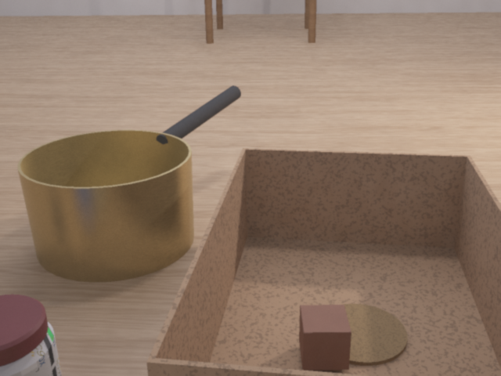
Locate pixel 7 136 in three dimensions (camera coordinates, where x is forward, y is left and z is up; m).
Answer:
(1.124, 0.479, 0.101)

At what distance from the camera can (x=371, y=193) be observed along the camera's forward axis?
675mm

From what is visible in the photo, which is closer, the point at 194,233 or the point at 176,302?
the point at 176,302

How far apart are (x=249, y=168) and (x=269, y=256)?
0.11m

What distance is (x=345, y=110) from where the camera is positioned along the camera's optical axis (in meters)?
1.26

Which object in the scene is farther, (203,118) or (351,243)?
(203,118)

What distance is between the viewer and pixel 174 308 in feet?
1.26

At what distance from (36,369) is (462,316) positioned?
398mm

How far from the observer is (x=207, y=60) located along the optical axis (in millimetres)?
1823

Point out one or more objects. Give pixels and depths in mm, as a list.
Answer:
- cube (324, 337): 475 mm

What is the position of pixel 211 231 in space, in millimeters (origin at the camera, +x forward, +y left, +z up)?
(491, 33, -37)

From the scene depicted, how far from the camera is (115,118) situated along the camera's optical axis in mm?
1230

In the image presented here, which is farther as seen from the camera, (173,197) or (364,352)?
(173,197)

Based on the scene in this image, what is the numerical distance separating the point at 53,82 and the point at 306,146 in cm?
85.1

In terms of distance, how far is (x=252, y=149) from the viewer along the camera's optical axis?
0.68 metres

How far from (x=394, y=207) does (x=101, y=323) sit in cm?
35.6

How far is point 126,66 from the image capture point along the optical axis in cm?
174.7

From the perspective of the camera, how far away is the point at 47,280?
2.096 feet
